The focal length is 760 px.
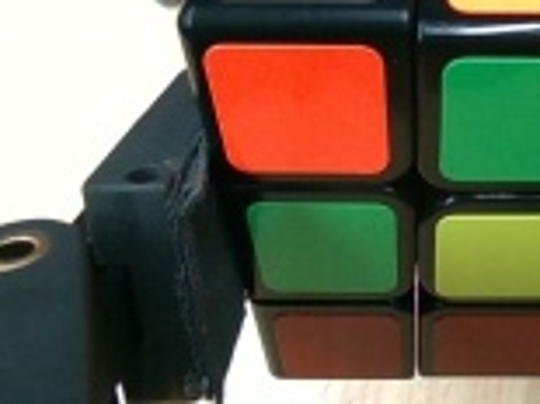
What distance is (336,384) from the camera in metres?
0.17

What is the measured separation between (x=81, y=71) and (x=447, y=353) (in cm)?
17.1

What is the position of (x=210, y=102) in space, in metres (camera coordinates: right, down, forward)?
(-0.005, -0.010, 0.074)

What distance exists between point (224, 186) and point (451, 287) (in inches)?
1.13

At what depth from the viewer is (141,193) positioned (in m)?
0.07

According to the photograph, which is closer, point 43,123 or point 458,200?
point 458,200

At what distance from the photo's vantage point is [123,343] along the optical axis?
0.08 meters

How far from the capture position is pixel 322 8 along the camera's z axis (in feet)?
0.22

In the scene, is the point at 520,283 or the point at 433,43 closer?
the point at 433,43

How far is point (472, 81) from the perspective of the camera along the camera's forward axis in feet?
0.22

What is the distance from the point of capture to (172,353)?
0.08 metres

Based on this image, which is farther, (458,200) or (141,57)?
(141,57)

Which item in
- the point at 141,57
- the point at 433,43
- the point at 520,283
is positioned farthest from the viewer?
the point at 141,57

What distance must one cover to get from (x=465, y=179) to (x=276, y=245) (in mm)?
23

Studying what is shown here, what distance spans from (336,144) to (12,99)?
0.623ft

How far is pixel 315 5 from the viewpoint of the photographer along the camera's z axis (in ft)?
0.22

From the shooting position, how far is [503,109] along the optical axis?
0.07 metres

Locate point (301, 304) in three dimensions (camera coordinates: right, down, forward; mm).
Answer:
(4, 12, 94)

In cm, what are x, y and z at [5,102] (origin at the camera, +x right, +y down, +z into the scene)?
(-7.7, -3.1, 24.5)

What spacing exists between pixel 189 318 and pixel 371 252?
2.0cm

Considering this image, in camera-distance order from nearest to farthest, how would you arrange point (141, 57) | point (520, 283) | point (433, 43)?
point (433, 43) < point (520, 283) < point (141, 57)

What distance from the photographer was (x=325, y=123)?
0.07 m
